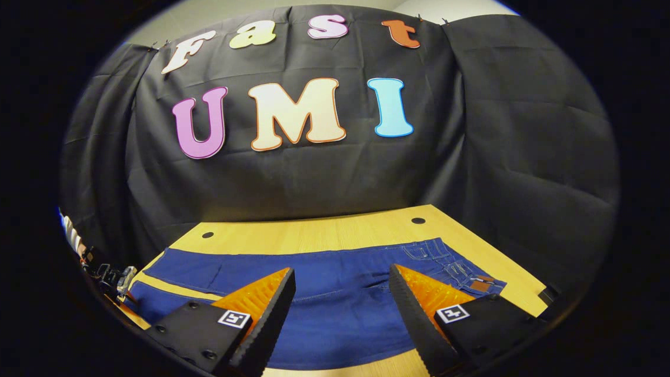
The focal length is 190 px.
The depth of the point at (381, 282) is 36.4 cm.
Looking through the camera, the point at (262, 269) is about 43.8 cm away.
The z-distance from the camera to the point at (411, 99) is 74.8 cm.
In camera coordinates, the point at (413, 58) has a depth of 68.2 cm.
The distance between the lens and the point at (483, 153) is 73.1 cm.
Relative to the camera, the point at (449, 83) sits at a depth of 73.6 cm.
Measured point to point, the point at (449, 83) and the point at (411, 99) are 31.6 cm apart.
